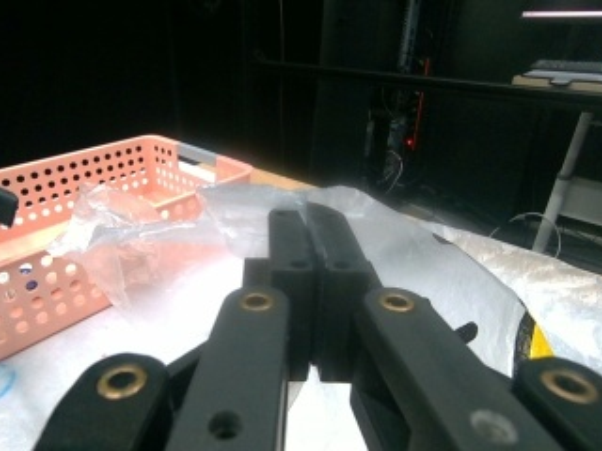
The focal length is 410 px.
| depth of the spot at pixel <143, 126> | 136.3 cm |
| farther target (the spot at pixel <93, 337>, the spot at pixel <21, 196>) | The spot at pixel <21, 196> |
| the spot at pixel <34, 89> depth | 102.5 cm |
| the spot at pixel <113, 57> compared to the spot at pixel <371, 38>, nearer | The spot at pixel <113, 57> |
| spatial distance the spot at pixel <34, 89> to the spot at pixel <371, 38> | 116.7 cm |
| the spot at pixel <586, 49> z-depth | 148.2 cm |
